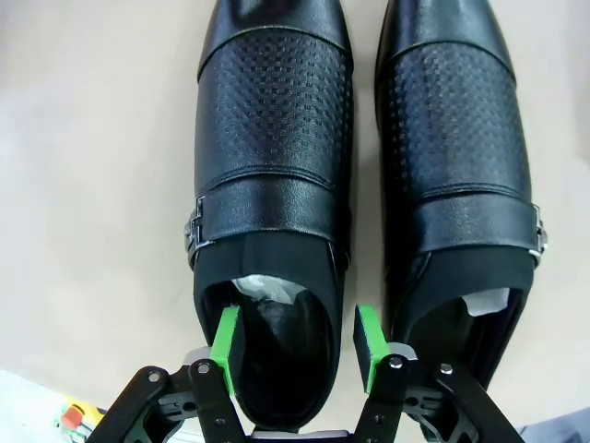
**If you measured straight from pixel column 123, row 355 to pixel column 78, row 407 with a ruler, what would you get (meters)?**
0.358 m

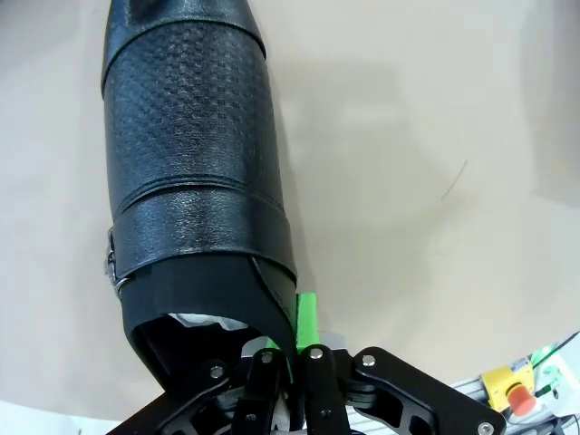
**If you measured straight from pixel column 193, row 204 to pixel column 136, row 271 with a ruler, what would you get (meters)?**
0.029 m

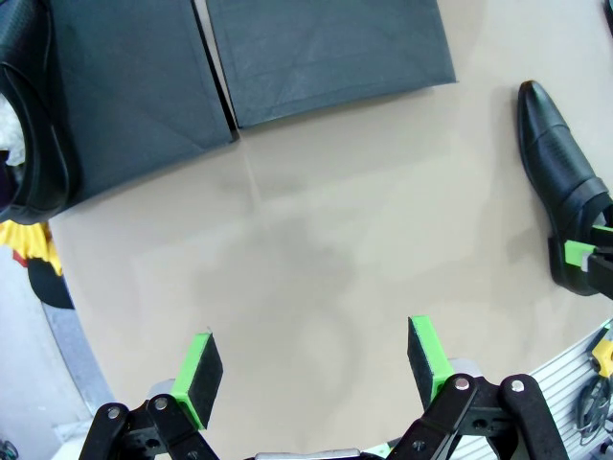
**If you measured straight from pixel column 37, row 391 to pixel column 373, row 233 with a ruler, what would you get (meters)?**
1.772 m

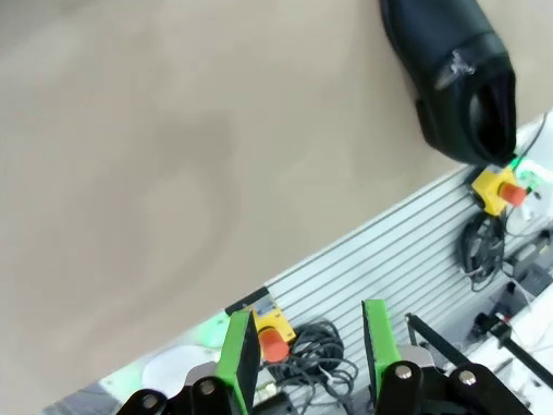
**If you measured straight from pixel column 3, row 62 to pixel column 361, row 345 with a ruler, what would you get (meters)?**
0.744 m

